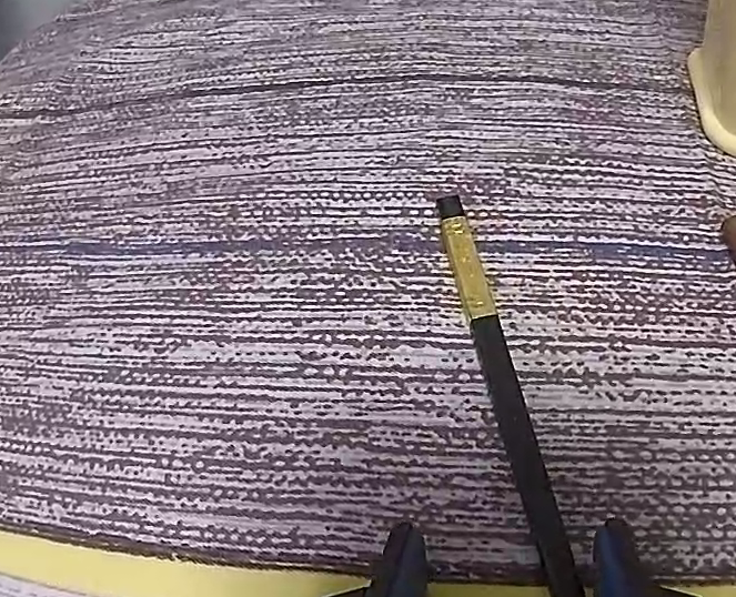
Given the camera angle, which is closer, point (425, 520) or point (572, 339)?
point (425, 520)

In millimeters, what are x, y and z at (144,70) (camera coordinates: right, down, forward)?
(-94, -93, 259)

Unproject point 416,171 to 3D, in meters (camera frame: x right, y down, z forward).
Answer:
(0.013, -0.036, 0.192)

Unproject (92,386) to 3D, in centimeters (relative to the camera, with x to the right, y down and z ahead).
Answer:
(-7.1, 2.1, 16.4)

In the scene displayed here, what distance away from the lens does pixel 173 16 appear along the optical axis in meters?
0.28

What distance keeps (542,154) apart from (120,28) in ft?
0.69

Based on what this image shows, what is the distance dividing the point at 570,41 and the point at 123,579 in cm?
21.9

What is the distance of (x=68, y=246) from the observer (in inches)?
7.78

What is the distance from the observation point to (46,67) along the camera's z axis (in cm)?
27.9

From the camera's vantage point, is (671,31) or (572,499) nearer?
(572,499)

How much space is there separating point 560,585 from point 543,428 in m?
0.04

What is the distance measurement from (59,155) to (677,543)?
9.19 inches

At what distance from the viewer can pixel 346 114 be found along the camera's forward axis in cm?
21.5

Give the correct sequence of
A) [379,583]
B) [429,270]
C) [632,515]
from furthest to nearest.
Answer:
[429,270] → [632,515] → [379,583]

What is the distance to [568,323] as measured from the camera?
0.501 feet

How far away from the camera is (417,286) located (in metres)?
0.17

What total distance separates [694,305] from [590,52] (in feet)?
0.38

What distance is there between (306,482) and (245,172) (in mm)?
103

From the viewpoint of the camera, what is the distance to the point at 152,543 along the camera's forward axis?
0.14 meters

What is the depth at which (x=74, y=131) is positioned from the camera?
241 mm

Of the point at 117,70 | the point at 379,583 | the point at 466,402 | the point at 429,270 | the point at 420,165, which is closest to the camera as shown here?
the point at 379,583

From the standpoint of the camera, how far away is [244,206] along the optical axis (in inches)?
7.62
